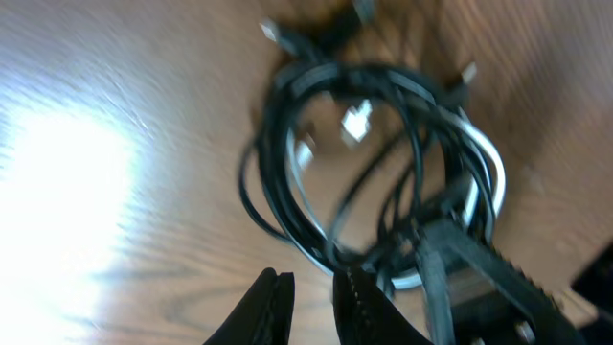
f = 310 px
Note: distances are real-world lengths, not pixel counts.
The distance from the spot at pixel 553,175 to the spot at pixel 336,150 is 32 centimetres.
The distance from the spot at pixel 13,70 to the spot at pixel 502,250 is 54 centimetres.
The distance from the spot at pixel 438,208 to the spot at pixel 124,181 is 18 centimetres.
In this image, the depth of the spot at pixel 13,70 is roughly 13 centimetres.
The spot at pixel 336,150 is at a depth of 23 centimetres.
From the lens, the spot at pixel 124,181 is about 18 centimetres away.
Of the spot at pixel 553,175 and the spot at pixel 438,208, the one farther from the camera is the spot at pixel 553,175.
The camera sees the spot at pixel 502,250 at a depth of 45 centimetres.
